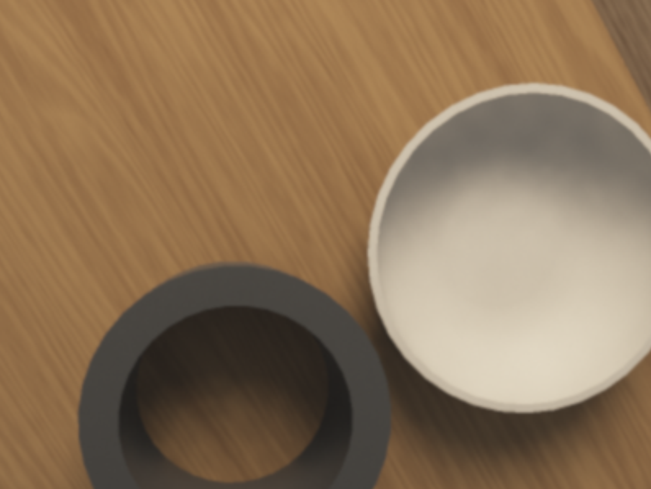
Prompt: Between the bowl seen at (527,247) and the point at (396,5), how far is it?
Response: I'd say 107 mm.

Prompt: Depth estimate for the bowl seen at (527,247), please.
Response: The camera is 269 mm from the bowl seen at (527,247).

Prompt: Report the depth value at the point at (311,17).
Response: It's 258 mm away.

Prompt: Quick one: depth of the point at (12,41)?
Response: 239 mm from the camera.

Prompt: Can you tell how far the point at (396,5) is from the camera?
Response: Around 263 mm.

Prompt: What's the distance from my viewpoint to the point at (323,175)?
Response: Maybe 259 mm.

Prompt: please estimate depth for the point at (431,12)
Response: Maybe 266 mm.

